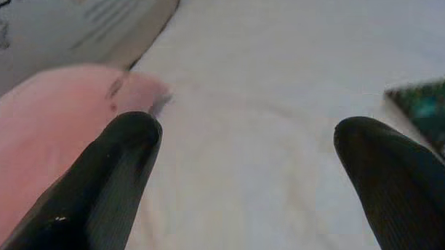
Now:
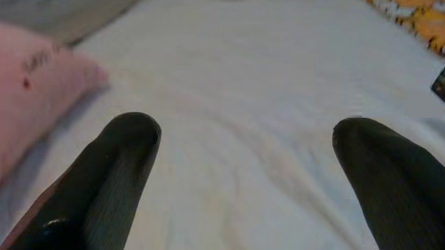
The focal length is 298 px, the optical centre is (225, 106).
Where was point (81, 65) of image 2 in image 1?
[146, 84]
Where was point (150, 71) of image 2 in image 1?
[201, 76]
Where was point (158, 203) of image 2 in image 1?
[235, 182]
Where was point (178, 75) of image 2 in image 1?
[226, 74]
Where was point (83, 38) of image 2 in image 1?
[137, 60]
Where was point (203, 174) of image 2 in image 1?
[267, 153]
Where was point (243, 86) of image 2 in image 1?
[287, 71]
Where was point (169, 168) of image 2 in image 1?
[237, 153]
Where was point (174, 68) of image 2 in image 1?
[221, 68]
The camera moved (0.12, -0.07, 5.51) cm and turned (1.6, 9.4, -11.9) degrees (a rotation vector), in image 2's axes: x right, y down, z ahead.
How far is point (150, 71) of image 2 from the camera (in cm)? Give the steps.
In image 1: (201, 76)
Lens distortion: small
Corrected for the turn = (201, 76) rotated by (-1.6, -9.4, 11.9) degrees = (157, 74)
Shift in x = 157 - 150 = 7 px, too small to triangulate
Depth by eye: about 56.1 cm
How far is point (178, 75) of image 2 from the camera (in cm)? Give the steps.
In image 1: (226, 74)
Lens distortion: small
Corrected for the turn = (226, 74) rotated by (-1.6, -9.4, 11.9) degrees = (183, 78)
Shift in x = 183 - 178 = 5 px, too small to triangulate
Depth by eye: about 54.7 cm
